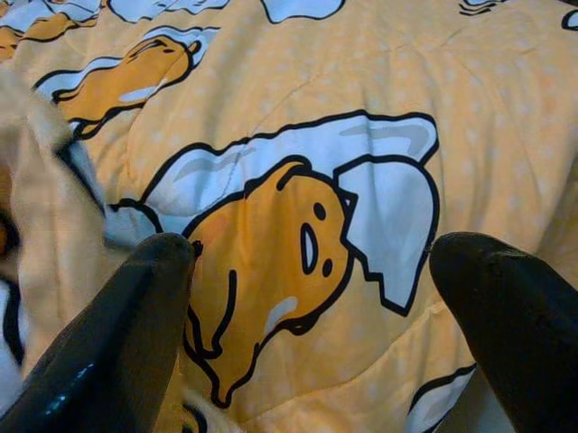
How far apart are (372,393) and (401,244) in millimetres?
105

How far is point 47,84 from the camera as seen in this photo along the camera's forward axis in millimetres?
340

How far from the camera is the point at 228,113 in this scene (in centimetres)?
30.0

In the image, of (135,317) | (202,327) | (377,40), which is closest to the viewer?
(135,317)

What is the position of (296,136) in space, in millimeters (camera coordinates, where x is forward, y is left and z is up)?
(281, -6, 59)

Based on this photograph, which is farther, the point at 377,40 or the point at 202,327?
the point at 377,40

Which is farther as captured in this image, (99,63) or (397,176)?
(99,63)

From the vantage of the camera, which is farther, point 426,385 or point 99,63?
point 99,63

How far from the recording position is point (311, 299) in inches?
9.98

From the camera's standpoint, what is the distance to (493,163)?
0.290m

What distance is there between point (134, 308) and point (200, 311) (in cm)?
18.8

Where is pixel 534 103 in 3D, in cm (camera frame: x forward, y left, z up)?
(30.5, -20.4, 9.2)

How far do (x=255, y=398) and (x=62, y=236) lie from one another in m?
0.169

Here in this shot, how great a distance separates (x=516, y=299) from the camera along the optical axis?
0.070 meters

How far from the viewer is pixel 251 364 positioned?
0.259 meters

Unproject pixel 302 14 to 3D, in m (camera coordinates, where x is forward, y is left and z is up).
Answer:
(0.419, -0.015, 0.228)

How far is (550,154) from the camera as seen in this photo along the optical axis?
0.956 feet

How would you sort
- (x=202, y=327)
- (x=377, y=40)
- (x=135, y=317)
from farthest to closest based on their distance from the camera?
(x=377, y=40) > (x=202, y=327) > (x=135, y=317)

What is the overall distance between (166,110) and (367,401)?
0.879 ft

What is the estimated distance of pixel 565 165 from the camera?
29.1cm

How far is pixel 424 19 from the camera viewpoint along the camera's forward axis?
1.273 feet

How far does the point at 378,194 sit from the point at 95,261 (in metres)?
0.188

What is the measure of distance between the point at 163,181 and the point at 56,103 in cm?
15.6
